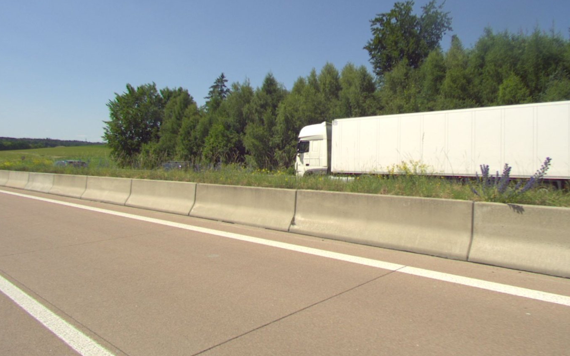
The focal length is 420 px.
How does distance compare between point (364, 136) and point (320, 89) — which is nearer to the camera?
point (364, 136)

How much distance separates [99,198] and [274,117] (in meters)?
44.7

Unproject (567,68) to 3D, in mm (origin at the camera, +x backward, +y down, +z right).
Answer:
(-35765, -9555, 25446)

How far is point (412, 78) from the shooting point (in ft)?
141

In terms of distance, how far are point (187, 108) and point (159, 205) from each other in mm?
64205

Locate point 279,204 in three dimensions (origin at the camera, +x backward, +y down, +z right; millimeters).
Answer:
(-8633, 513, -114)

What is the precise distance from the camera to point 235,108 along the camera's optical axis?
5953 cm

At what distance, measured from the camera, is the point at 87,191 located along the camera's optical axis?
50.9ft

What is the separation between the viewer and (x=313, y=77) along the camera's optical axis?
2138 inches

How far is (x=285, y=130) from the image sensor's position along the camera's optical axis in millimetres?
49504

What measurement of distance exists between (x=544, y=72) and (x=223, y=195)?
121ft

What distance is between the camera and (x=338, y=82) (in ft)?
178

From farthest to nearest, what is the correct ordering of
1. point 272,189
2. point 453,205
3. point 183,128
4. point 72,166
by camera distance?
point 183,128
point 72,166
point 272,189
point 453,205

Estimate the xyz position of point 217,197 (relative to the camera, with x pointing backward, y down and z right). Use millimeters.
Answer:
(-10106, 427, -1598)

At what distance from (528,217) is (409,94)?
36.0 meters

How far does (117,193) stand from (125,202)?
834 millimetres

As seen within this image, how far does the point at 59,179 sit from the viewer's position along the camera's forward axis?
17.6m

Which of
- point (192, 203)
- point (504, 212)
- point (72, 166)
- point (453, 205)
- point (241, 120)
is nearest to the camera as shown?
point (504, 212)

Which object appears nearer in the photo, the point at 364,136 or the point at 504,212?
the point at 504,212

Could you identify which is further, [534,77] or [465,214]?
[534,77]

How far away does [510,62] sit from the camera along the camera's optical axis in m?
35.6

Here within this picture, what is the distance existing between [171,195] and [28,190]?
12058mm

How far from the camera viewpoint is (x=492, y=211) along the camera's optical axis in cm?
569
